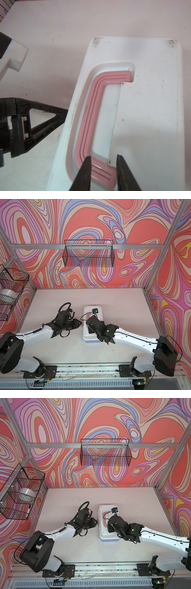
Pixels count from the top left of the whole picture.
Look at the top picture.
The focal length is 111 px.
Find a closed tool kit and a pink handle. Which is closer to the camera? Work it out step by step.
Closed tool kit: at (147, 111), depth ≈ 13.0 cm
Pink handle: at (87, 119), depth ≈ 15.0 cm
Comparison: 13.0 < 15.0
Closer: closed tool kit
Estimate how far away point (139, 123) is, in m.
0.127
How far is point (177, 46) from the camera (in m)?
0.150
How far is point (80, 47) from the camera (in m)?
0.356
